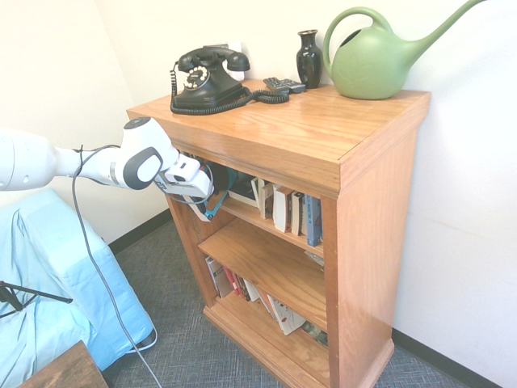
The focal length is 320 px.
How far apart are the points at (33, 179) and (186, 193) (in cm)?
39.8
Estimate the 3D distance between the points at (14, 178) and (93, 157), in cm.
24.2
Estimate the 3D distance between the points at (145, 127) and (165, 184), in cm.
21.9
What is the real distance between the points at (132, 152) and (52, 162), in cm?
17.5
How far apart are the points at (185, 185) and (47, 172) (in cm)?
35.4
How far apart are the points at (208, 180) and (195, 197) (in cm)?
9.0
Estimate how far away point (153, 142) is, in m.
0.755
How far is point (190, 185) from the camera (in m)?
0.860
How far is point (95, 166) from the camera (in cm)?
75.9
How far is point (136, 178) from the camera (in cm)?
72.0
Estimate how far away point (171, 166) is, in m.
0.814
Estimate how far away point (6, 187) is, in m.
0.534
